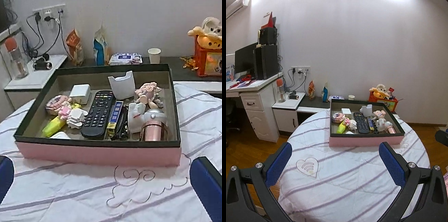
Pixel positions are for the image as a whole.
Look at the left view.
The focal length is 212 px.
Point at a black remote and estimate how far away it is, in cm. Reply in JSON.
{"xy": [99, 114], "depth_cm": 41.9}
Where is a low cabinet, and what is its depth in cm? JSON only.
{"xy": [217, 83], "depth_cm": 96.2}
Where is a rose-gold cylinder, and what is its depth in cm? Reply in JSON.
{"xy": [152, 131], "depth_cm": 32.5}
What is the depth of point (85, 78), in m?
0.521
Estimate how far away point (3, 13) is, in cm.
121.1
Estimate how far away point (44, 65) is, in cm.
127.7
